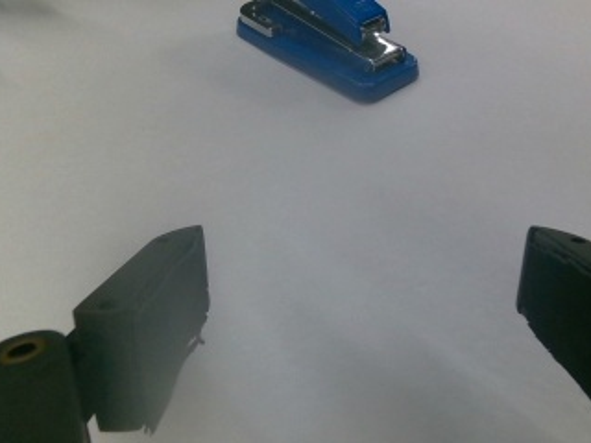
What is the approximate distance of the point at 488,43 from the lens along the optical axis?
25.2 cm

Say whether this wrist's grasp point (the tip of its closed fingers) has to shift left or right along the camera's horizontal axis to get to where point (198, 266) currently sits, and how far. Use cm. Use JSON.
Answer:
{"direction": "left", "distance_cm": 4.0}

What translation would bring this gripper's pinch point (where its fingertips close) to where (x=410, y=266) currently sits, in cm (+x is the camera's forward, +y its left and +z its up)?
(3.9, -2.7, -1.1)

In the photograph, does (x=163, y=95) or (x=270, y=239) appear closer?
(x=270, y=239)

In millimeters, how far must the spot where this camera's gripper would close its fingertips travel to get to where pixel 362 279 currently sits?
42

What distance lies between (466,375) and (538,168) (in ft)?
0.354

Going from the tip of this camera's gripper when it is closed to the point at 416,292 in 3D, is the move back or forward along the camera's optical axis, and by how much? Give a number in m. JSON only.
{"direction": "forward", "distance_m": 0.032}

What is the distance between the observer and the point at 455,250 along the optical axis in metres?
0.154

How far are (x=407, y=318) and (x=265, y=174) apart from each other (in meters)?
0.094

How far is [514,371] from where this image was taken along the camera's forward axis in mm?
122

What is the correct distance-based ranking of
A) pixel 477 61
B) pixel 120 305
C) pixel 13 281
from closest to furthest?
pixel 120 305, pixel 13 281, pixel 477 61

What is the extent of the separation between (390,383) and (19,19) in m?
0.379

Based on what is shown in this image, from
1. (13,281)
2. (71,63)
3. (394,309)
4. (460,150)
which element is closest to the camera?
(394,309)

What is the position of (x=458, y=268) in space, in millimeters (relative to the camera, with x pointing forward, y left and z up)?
(148, -62, -18)

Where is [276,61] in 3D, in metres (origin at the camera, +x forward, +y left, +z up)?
(0.257, 0.012, 0.102)

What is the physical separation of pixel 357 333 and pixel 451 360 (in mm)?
32

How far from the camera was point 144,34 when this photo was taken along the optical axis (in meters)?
0.296

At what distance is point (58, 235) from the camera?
17.9 cm

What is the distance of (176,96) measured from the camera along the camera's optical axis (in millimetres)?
240

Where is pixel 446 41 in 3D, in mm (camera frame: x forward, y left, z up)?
(257, -100, 119)

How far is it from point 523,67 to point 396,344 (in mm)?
197

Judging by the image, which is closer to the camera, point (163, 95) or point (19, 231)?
point (19, 231)

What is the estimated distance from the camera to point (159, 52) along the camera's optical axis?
0.276 m

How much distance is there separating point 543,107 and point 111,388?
0.231 m

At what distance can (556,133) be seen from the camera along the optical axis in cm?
19.1

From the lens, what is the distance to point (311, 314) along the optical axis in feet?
0.468

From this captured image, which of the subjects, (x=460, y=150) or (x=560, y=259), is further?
(x=460, y=150)
